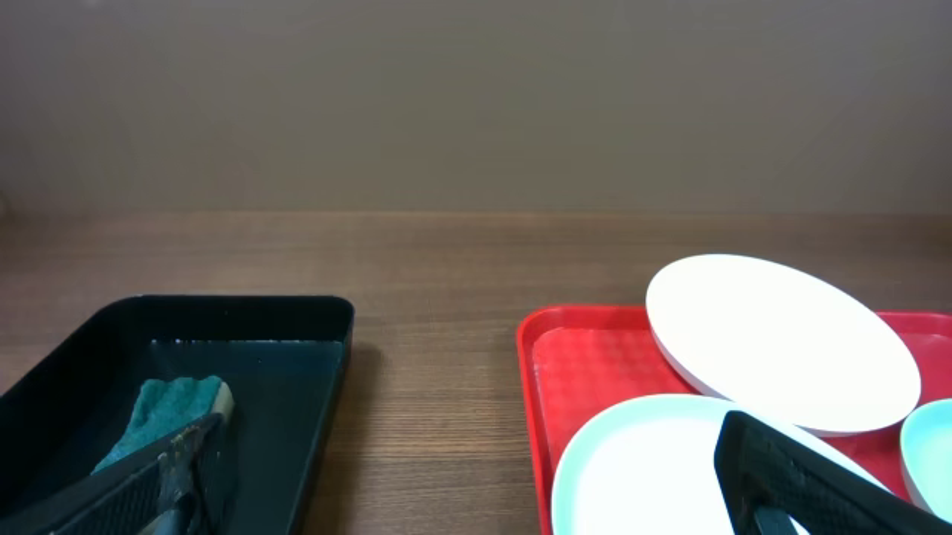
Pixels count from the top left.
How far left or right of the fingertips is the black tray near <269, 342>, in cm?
16.3 cm to the left
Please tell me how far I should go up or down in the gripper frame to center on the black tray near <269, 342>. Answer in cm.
14.6 cm down
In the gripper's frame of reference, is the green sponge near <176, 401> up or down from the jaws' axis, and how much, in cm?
14.8 cm down
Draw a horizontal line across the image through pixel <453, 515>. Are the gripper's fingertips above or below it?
above
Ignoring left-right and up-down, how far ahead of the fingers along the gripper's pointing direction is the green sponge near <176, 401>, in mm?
176 mm
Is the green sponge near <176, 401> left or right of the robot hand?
left
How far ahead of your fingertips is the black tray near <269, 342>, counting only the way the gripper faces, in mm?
243 mm
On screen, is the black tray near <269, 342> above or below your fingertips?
above
